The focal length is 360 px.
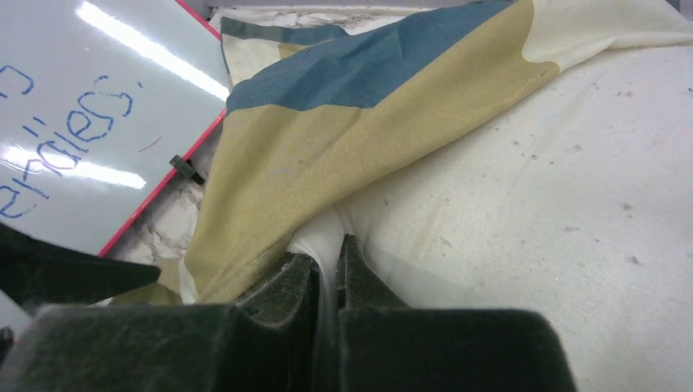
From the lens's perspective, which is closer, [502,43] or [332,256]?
[332,256]

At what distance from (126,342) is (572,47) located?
21.1cm

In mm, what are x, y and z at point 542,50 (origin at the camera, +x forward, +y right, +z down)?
(171, 94, -72)

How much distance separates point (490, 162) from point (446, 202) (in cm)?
2.8

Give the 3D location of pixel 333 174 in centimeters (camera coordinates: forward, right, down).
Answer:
(13.3, -0.6, -0.9)

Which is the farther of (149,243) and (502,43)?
(149,243)

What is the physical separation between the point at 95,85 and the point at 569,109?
0.452 metres

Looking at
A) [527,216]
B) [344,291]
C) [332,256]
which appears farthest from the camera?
[527,216]

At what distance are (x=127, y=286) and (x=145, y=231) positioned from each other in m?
0.204

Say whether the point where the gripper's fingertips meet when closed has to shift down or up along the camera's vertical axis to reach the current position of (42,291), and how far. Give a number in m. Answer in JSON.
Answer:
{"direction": "down", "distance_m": 0.038}

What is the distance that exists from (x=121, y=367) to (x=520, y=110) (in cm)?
18.1

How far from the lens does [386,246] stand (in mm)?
155

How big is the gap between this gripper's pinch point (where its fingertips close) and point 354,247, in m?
0.025

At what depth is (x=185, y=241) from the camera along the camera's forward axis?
1.314ft

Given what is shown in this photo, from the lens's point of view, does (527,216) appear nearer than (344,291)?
No

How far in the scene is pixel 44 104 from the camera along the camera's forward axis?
37.4 cm

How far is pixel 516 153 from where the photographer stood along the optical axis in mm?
157

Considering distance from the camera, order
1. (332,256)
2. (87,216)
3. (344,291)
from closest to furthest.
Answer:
(344,291), (332,256), (87,216)

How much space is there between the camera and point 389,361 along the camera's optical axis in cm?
3.0

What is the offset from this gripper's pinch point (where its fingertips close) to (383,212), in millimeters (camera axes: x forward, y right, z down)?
(11, 21, -12)

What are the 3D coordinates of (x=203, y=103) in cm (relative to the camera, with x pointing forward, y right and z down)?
(42.6, -17.5, -11.5)

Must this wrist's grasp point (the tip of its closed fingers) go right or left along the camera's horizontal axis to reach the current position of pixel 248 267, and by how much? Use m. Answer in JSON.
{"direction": "left", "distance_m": 0.030}

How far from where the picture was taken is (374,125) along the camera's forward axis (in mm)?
142

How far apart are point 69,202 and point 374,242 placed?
391 mm

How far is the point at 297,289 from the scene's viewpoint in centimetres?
8.8

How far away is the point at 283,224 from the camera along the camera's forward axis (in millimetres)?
126

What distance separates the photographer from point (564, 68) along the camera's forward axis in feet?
0.564
